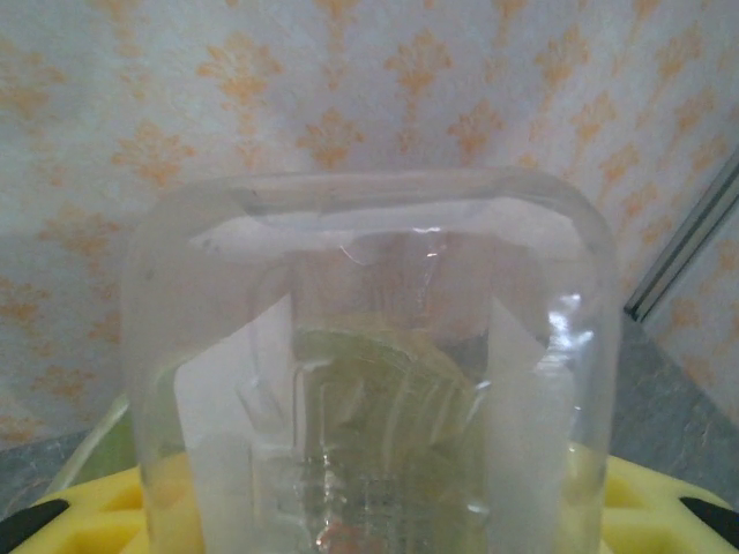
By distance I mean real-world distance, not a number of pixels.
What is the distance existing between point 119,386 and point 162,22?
387mm

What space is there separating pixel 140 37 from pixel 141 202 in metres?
0.128

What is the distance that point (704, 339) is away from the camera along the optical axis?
702 millimetres

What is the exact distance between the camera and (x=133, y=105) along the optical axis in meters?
0.319

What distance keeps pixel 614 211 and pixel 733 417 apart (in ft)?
1.254

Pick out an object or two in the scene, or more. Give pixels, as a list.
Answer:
- clear bottle (370, 369)

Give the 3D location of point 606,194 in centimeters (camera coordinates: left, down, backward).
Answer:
(-30.5, -10.5, -56.7)

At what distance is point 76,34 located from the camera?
28.1 centimetres

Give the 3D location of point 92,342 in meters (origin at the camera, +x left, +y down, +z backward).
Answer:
(0.272, 0.064, -0.452)

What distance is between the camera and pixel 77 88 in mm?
301

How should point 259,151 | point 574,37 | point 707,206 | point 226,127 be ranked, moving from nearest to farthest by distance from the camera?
1. point 226,127
2. point 259,151
3. point 574,37
4. point 707,206

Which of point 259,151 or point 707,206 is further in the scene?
point 707,206

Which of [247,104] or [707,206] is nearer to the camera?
[247,104]

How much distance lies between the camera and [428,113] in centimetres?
40.3

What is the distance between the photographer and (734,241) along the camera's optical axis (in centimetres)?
63.4

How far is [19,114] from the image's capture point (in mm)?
299

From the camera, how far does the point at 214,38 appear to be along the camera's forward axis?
30.7cm

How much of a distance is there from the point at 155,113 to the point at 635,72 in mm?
447
